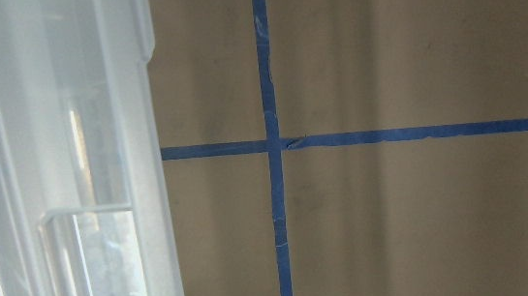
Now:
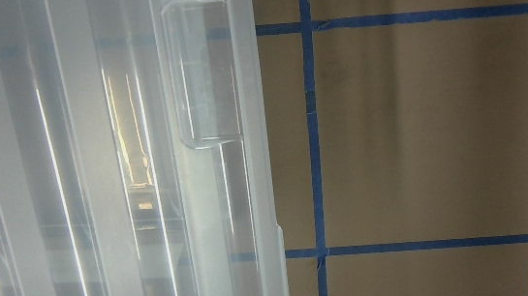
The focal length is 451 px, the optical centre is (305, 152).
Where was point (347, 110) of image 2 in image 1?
[325, 242]
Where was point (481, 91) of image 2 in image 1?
[485, 218]
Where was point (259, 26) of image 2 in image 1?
[213, 147]
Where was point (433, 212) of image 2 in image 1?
out of view
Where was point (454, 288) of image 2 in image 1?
out of view
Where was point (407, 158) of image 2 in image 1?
[398, 295]
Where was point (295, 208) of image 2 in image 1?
out of view
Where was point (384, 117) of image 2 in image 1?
[370, 249]
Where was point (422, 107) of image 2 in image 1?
[416, 237]
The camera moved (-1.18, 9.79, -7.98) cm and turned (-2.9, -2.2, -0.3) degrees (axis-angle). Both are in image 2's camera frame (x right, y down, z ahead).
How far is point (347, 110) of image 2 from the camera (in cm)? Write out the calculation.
Same point in image 1: (325, 242)
Lens distortion: small
Corrected for the turn = (325, 242) rotated by (2.9, 2.2, 0.3) degrees = (342, 219)
Disparity in y = 219 - 110 = 109 px
Pixels from centre = 219 - 152 = 67 px
Depth = (focal length * move down - pixels from centre * move ahead) / disparity = (451 * 9.79 - 67 * (-7.98)) / 109 = (4415.29 - (-534.66)) / 109 = 4949.95 / 109 = 45.4 cm
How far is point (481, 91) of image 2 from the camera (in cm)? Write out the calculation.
Same point in image 1: (485, 218)
Lens distortion: small
Corrected for the turn = (485, 218) rotated by (2.9, 2.2, 0.3) degrees = (504, 197)
Disparity in y = 197 - 91 = 106 px
Pixels from centre = 197 - 152 = 45 px
Depth = (focal length * move down - pixels from centre * move ahead) / disparity = (451 * 9.79 - 45 * (-7.98)) / 106 = (4415.29 - (-359.1)) / 106 = 4774.39 / 106 = 45.0 cm
